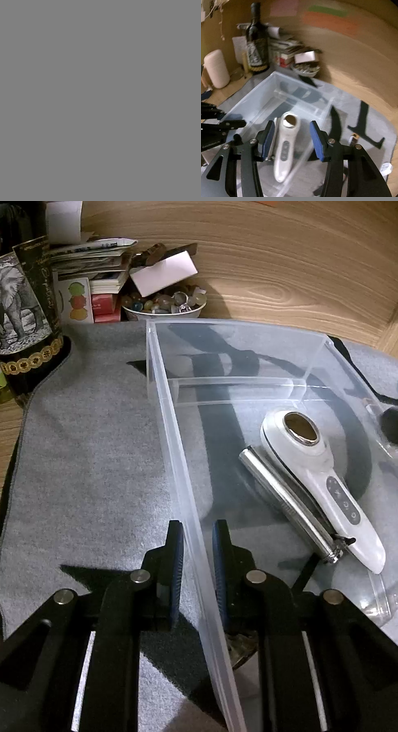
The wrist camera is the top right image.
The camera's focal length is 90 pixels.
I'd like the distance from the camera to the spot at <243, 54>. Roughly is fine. 31 centimetres
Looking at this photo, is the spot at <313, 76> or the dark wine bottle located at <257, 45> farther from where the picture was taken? The spot at <313, 76>
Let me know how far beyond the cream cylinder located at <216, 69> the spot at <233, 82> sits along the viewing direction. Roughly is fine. 9 centimetres
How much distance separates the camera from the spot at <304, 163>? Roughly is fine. 17 centimetres
